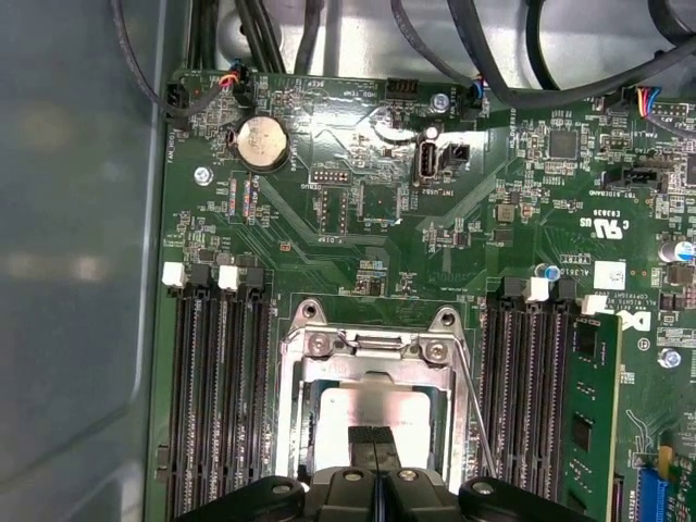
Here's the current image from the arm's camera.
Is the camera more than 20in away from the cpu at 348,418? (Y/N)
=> N.
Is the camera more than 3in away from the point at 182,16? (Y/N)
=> Y.
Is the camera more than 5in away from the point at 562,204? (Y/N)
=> Y.
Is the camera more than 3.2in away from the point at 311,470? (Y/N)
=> Y.
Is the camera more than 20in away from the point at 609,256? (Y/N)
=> N.
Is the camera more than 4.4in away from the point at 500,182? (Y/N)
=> Y.
